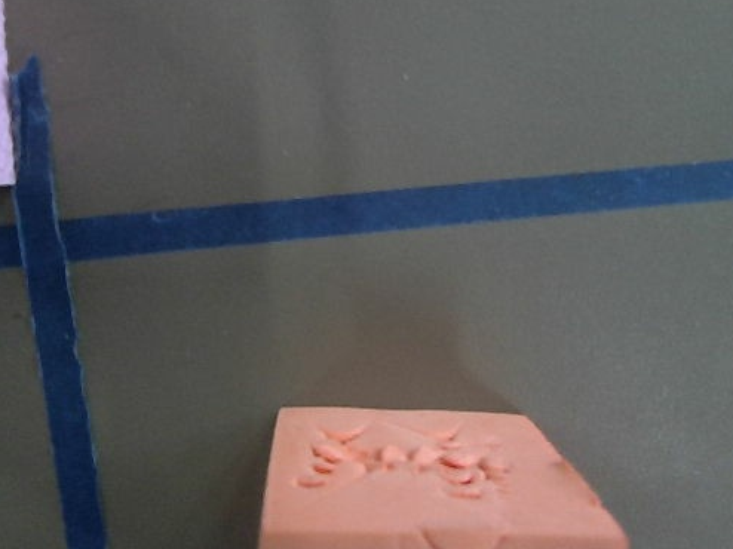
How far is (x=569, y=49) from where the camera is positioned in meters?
0.160

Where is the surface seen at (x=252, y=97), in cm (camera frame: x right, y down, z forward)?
(-2.6, -4.1, 15.7)

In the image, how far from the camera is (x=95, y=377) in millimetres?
164

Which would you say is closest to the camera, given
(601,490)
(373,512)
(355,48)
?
(373,512)

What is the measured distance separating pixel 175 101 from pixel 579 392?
12.0 centimetres

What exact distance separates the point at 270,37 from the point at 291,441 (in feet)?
0.293

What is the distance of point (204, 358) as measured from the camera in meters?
0.165

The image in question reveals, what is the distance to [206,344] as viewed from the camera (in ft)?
0.539

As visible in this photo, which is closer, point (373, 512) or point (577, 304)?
point (373, 512)

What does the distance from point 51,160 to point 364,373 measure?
3.43 inches

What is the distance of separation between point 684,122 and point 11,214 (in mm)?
159

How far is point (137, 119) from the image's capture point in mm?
155

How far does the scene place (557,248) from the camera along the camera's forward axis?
16.7cm

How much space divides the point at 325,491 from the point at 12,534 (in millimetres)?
93

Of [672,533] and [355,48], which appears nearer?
[355,48]

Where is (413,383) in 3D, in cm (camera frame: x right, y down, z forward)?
(1.1, 2.7, 17.0)

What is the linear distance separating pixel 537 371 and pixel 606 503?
4.0 cm

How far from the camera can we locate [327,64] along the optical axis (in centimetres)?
15.7

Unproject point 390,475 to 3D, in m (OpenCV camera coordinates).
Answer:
(0.005, 0.038, 0.131)

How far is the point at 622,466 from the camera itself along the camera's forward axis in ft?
0.582

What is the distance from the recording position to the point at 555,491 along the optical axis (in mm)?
127

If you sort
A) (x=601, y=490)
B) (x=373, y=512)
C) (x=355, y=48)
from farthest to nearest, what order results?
1. (x=601, y=490)
2. (x=355, y=48)
3. (x=373, y=512)

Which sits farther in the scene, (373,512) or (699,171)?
(699,171)
